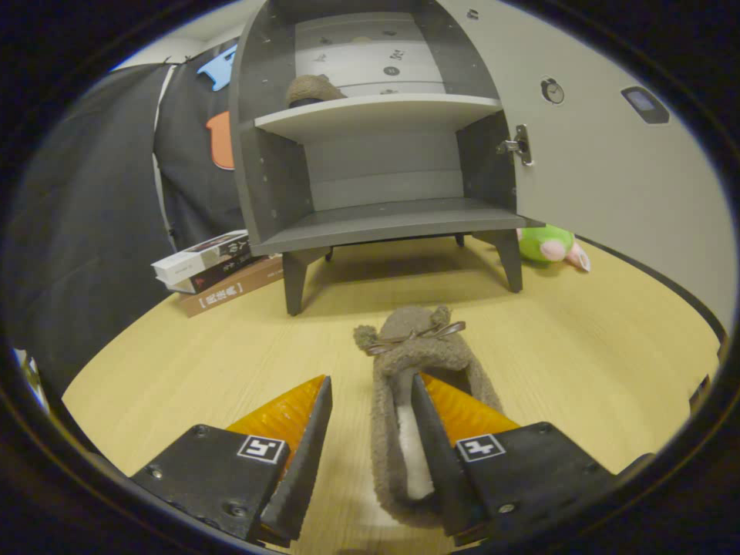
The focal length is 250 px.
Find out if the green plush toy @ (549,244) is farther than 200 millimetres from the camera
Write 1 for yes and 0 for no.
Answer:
1
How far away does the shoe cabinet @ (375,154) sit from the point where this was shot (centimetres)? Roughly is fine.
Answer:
Looks like 43 centimetres.
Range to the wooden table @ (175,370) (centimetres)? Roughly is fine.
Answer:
I'd estimate 22 centimetres.
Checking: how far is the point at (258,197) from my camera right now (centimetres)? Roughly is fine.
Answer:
It's 26 centimetres away.
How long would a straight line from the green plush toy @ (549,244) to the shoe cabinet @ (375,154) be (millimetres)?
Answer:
That's roughly 355 millimetres.
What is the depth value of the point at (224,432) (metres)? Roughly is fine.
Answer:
Maybe 0.06 metres.
